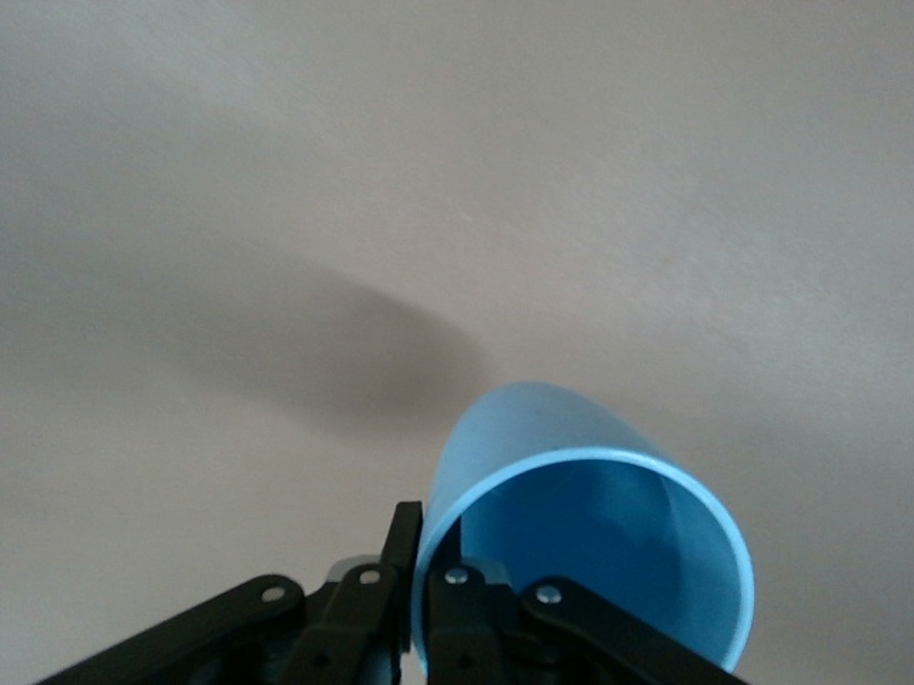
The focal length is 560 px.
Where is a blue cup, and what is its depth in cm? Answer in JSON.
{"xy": [557, 491], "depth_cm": 22.3}
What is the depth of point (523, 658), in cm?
10.8
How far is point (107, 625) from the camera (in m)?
0.312
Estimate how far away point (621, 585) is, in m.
0.170
